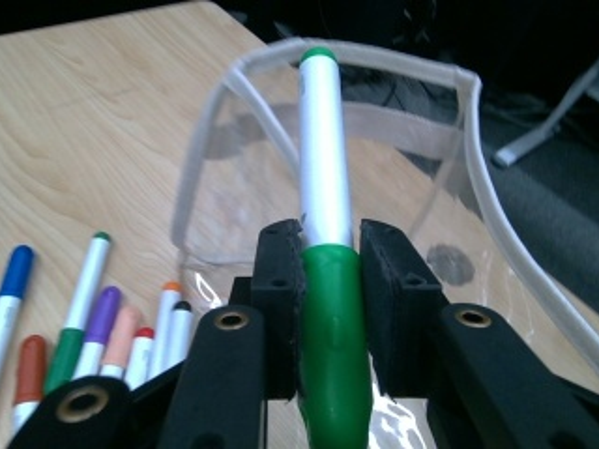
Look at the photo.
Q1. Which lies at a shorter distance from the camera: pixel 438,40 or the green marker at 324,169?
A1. the green marker at 324,169

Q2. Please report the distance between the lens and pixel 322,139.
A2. 5.7 inches

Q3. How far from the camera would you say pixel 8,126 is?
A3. 16.0 inches

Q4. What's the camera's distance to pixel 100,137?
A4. 16.6 inches

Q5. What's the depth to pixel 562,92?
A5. 71.7 inches

